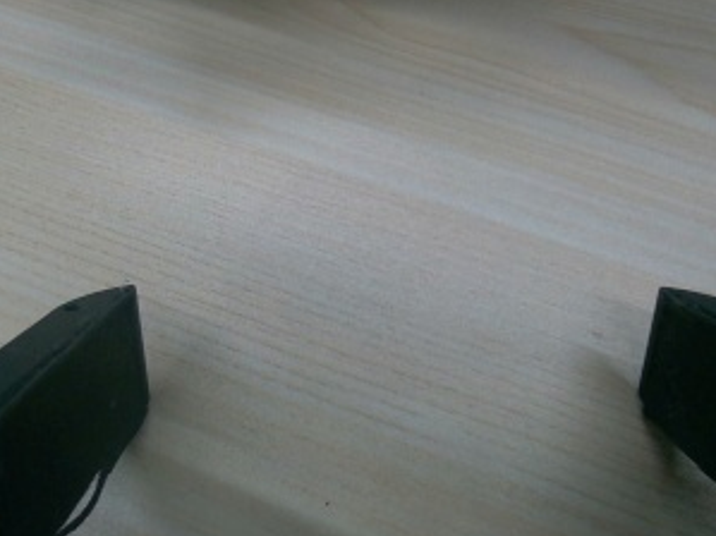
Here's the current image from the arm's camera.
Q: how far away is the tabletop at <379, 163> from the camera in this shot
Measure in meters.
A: about 0.123 meters
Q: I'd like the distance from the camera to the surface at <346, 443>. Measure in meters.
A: about 0.093 meters
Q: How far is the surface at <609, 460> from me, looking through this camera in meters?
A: about 0.093 meters
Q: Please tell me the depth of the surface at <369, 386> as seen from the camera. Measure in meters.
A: about 0.098 meters
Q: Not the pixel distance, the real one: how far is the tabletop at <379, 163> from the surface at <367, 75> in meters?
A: about 0.029 meters
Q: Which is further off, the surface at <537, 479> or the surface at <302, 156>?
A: the surface at <302, 156>
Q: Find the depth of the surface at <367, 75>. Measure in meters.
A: about 0.136 meters
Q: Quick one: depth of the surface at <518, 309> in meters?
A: about 0.106 meters
